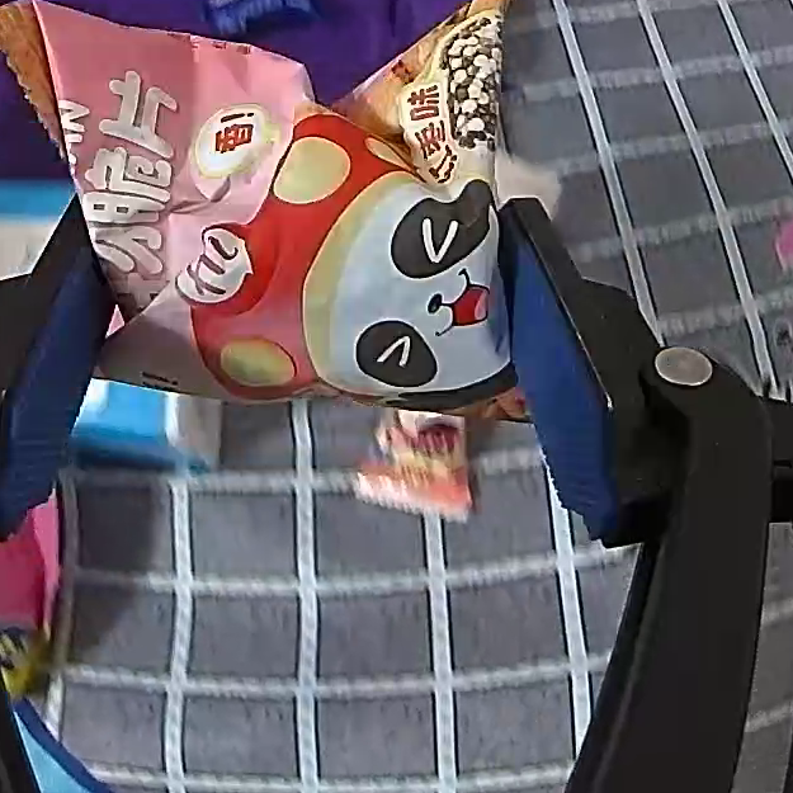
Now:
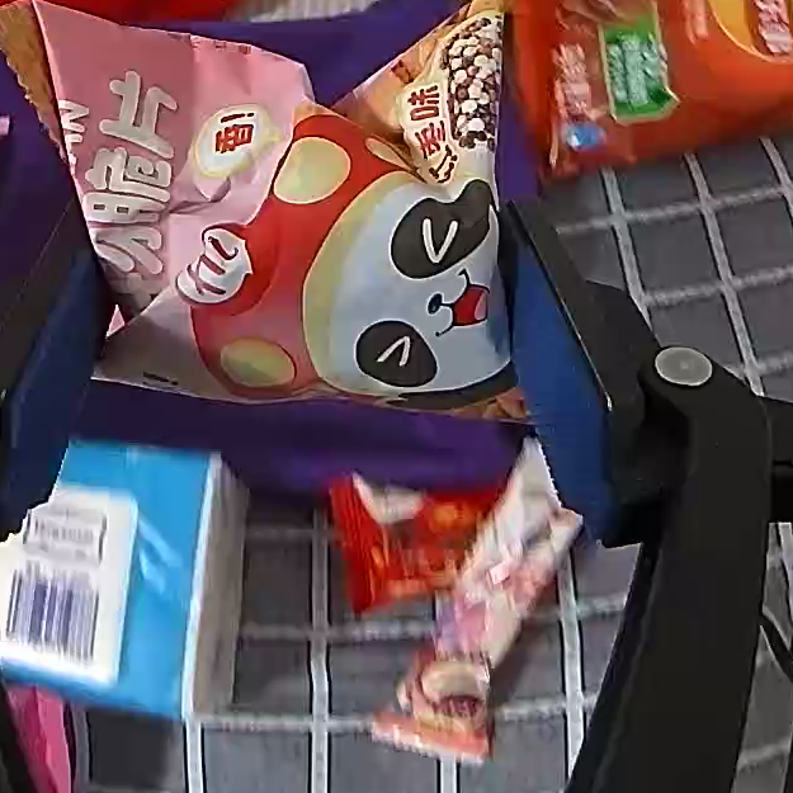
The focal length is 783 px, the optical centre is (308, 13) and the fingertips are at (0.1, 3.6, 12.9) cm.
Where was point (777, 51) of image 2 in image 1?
out of view
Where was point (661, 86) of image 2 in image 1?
out of view
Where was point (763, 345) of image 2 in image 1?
[706, 124]
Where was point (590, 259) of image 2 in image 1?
[538, 49]
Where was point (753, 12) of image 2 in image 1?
out of view
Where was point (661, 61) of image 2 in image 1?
out of view
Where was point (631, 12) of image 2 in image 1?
out of view
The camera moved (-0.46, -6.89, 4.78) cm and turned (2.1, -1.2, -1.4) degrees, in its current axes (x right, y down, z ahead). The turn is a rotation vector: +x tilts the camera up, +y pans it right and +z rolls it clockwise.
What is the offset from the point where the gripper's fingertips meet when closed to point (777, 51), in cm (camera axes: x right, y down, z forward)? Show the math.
Same point in image 1: out of view, so can't triangulate
Depth ~ 30.0 cm
Right of the camera ~ 20.7 cm
Down from the camera ~ 1.7 cm
Offset = (right, down, depth) - fingertips = (20.7, 1.7, 30.0) - (0.1, 3.6, 12.9) = (20.6, -1.9, 17.1) cm
Between the fingers? no
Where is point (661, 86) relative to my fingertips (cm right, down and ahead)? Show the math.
Same point in image 1: out of view, so can't triangulate
Depth ~ 30.7 cm
Right of the camera ~ 15.0 cm
Down from the camera ~ 3.1 cm
Offset = (right, down, depth) - fingertips = (15.0, 3.1, 30.7) - (0.1, 3.6, 12.9) = (14.9, -0.5, 17.8) cm
Between the fingers? no
